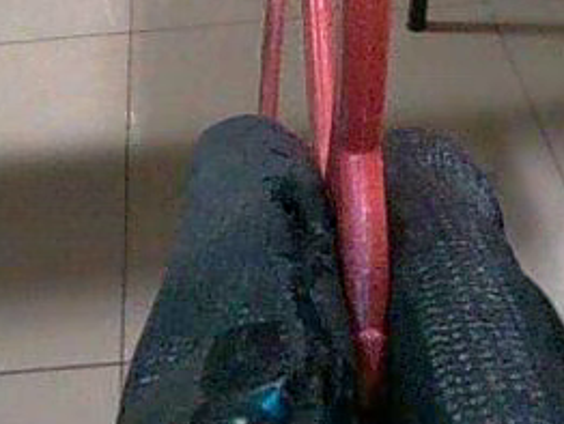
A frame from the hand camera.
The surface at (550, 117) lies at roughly 111.5 centimetres from the camera.
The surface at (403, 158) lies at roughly 7.8 centimetres from the camera.
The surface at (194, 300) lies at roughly 6.5 centimetres from the camera.
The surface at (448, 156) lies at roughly 7.9 centimetres from the camera.
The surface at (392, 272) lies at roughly 6.8 centimetres from the camera.
